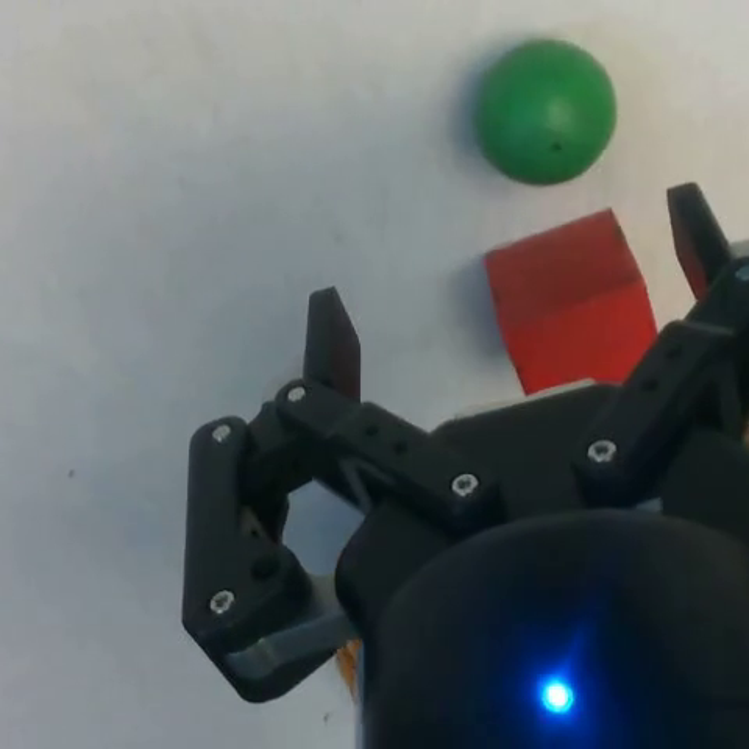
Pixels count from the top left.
the green ball at [543, 111]_width: 4.3 cm
